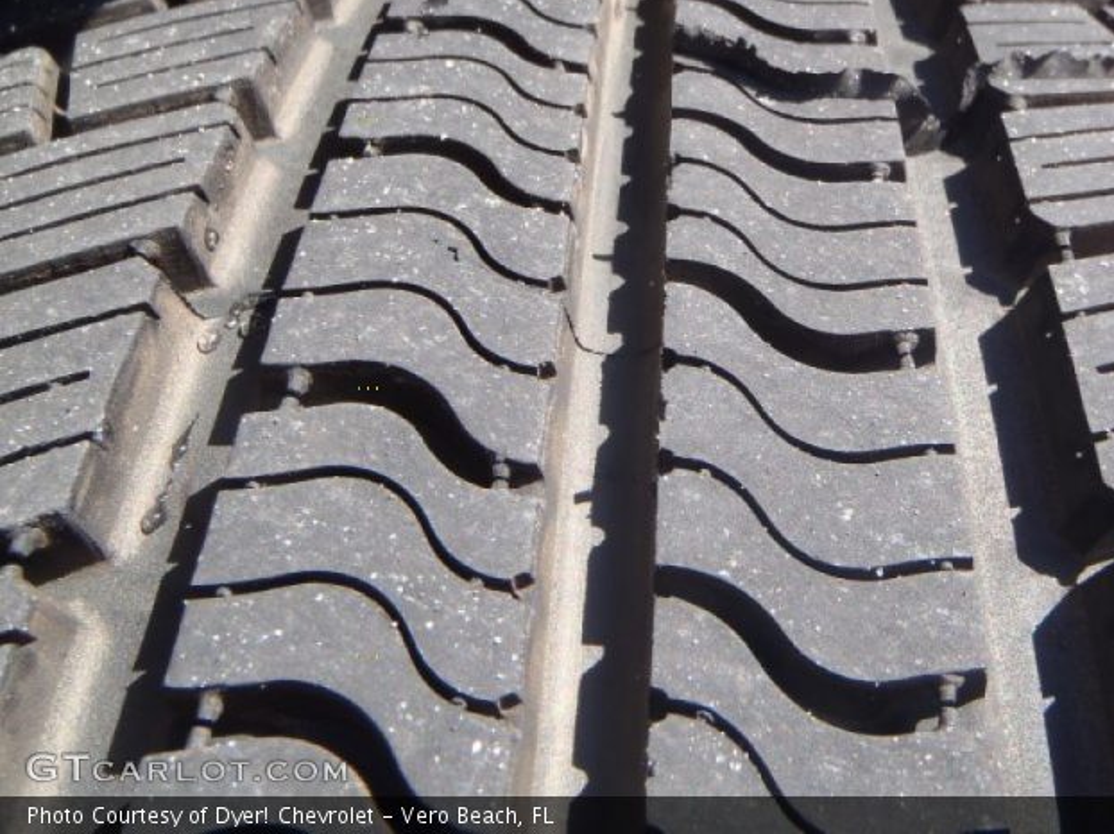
Point (896, 335) is how far from the camera?
A) 0.331 m
B) 0.162 m
=> B) 0.162 m
Tell me the distance from the viewpoint to the tread block at (344, 672).
A) 0.129 m
B) 0.236 m
=> A) 0.129 m
Q: distance between the tread block at (344, 672) and point (602, 557) (m)?
=> 0.030 m
camera to point (262, 222) distance pls
A) 0.176 m
B) 0.257 m
=> A) 0.176 m
What's the depth to point (602, 557)?
A) 0.148 m
B) 0.803 m
C) 0.457 m
D) 0.260 m
=> A) 0.148 m
Find the distance between point (385, 430) and the camera.
A) 0.087 m
B) 0.145 m
=> B) 0.145 m
What's the 3D distance point (262, 222) to point (896, 335)?
A) 0.193 m
B) 0.303 m
C) 0.123 m
D) 0.078 m
=> D) 0.078 m
